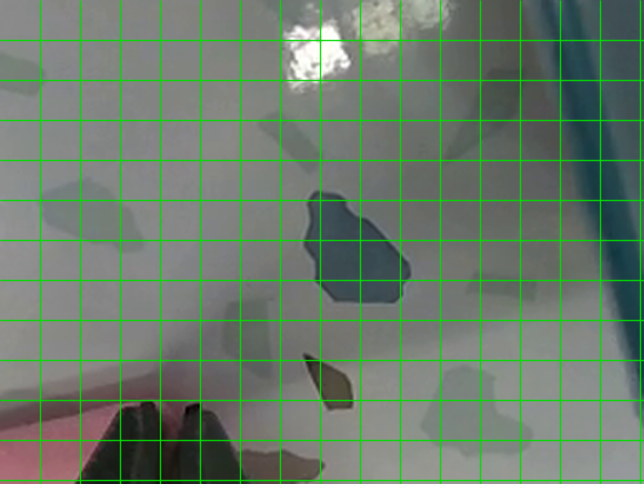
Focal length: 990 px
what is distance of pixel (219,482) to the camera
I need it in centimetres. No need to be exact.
I'd say 11 centimetres.
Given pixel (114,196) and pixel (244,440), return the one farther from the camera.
The more distant is pixel (244,440).
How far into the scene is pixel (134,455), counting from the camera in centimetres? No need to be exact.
Roughly 12 centimetres from the viewpoint.
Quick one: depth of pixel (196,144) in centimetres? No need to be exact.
Somewhere near 14 centimetres.
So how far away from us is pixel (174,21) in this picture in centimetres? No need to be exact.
That's 13 centimetres.
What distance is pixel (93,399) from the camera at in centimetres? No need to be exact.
Its depth is about 15 centimetres.
